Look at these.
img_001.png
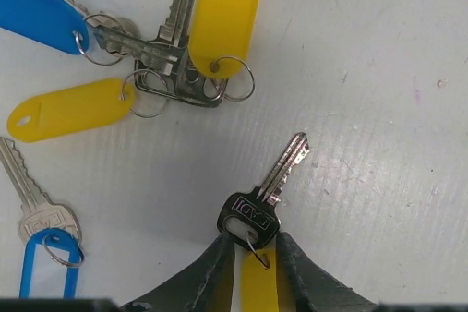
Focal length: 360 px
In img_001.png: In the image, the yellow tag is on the left.
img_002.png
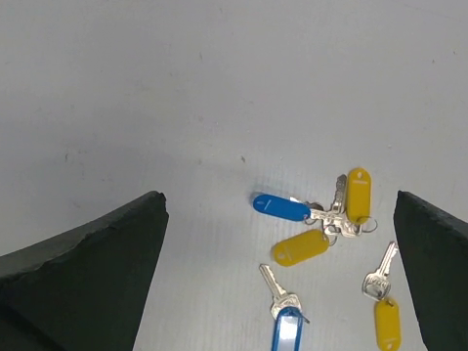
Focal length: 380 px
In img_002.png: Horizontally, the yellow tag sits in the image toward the right.
